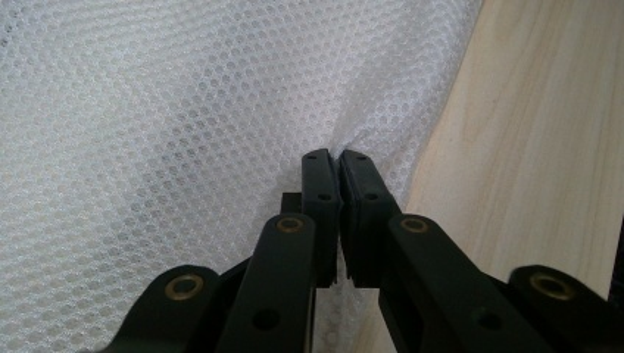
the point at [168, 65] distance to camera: 12 centimeters
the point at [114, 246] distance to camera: 11 centimeters
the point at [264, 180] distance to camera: 11 centimeters
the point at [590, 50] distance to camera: 14 centimeters
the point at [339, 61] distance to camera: 12 centimeters
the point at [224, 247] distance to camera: 10 centimeters
